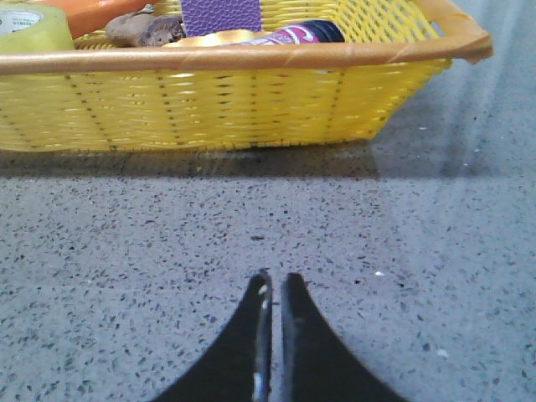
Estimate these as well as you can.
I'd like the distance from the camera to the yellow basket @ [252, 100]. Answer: 19.4 cm.
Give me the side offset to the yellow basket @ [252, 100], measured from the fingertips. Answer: Left by 0.8 cm.
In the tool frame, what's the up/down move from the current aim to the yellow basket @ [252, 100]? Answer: Up by 4.4 cm.
